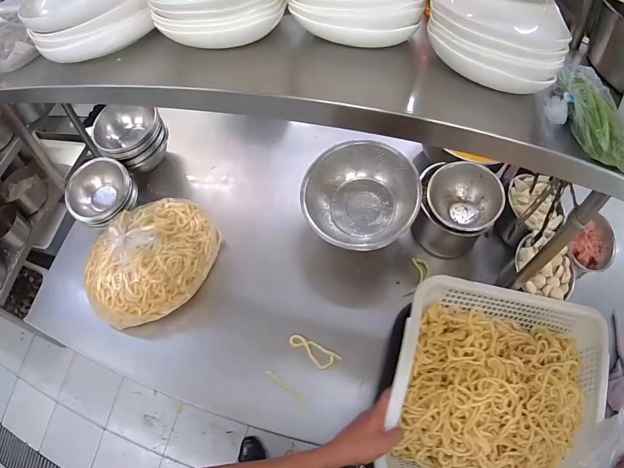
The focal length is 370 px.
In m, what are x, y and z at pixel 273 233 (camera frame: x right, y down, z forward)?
(-0.082, -0.001, 0.785)

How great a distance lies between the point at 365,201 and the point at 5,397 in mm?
2052

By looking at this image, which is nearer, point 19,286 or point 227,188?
point 227,188

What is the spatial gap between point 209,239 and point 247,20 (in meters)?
0.458

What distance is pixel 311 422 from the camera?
601mm

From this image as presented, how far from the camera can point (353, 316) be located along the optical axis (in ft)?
2.266

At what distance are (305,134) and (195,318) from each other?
0.534 metres

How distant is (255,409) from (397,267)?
39.9cm

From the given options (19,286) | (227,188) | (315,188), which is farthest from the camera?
(19,286)

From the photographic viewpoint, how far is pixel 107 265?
60.6 cm

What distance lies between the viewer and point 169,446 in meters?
1.266

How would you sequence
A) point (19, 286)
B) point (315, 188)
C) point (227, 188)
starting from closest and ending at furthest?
point (315, 188)
point (227, 188)
point (19, 286)

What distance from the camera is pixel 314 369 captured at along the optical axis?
0.643m

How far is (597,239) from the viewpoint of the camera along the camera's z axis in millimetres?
665

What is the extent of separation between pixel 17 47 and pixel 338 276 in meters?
0.729

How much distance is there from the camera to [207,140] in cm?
96.2

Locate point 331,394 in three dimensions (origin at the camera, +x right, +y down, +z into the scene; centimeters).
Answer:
(4.2, 28.7, 62.0)

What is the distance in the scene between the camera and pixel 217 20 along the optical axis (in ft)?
1.107

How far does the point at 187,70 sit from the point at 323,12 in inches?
7.99

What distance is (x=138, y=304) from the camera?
613mm

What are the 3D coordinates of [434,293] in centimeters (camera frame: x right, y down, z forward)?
(21.2, 10.2, 60.5)
